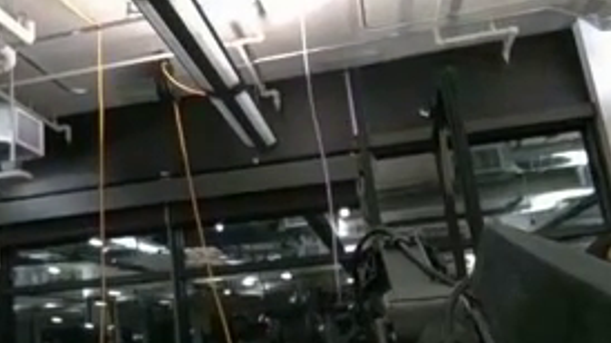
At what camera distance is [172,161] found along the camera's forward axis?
5.13 m

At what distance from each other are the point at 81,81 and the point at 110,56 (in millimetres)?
380

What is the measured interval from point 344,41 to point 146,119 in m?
1.61

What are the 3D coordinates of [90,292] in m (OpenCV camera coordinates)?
(-1.494, 0.849, 4.877)

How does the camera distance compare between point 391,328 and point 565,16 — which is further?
point 565,16

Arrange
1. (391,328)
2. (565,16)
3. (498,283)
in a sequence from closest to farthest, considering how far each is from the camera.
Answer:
1. (498,283)
2. (391,328)
3. (565,16)

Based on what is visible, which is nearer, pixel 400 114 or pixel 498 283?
pixel 498 283

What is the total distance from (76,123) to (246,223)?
152.2 centimetres

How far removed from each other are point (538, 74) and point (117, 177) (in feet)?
9.59

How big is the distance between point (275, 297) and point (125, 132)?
64.18 inches

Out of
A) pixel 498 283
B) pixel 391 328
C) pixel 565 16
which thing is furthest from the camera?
pixel 565 16

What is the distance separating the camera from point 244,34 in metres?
4.14

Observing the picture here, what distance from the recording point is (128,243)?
16.313 feet

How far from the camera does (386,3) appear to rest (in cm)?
426.7

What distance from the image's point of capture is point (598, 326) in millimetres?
91

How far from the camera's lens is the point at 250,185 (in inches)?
197.77

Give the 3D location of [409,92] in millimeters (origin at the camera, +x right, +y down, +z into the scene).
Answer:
(671, -543, 5136)

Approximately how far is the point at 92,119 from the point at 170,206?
94.5cm

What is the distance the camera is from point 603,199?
16.223ft

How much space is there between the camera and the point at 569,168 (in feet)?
16.48

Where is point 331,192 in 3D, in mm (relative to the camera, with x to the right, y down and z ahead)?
(143, 138, 4984)

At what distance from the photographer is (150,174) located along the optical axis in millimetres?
5123

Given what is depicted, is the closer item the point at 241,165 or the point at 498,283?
the point at 498,283
